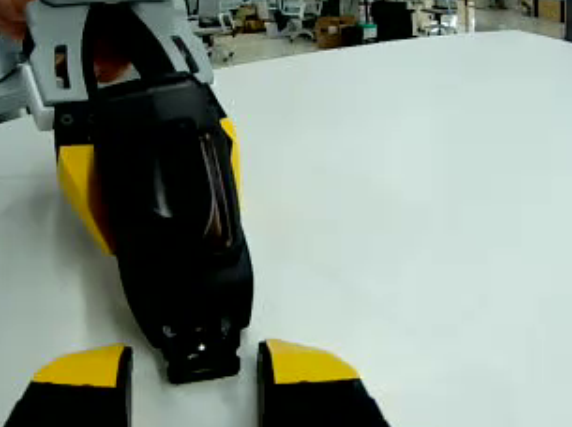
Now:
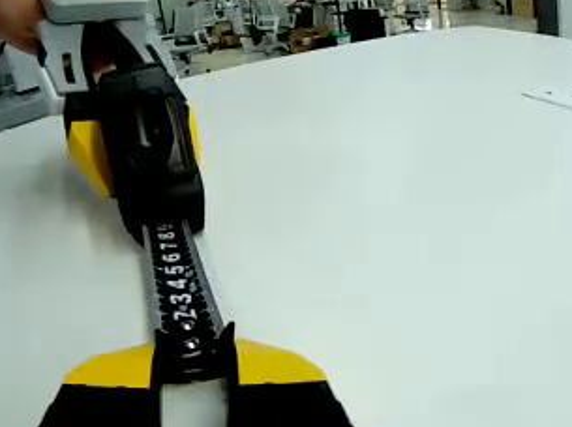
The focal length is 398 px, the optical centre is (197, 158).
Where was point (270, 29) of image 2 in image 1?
[296, 15]
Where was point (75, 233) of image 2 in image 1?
[68, 298]
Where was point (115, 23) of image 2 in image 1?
[131, 6]
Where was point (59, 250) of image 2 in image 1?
[45, 325]
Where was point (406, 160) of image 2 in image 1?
[494, 218]
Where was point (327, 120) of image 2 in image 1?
[389, 146]
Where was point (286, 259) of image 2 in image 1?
hidden
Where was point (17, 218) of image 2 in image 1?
out of view
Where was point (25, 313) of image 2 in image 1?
out of view
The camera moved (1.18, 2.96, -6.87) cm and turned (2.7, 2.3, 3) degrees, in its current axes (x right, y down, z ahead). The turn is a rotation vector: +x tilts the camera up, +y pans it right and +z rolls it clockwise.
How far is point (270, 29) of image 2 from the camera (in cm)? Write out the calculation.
In image 1: (296, 15)
Lens distortion: too large to triangulate
Depth by eye: about 499.8 cm
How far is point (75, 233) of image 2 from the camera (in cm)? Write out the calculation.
In image 1: (68, 298)
Lens distortion: too large to triangulate
Depth by eye: about 23.0 cm
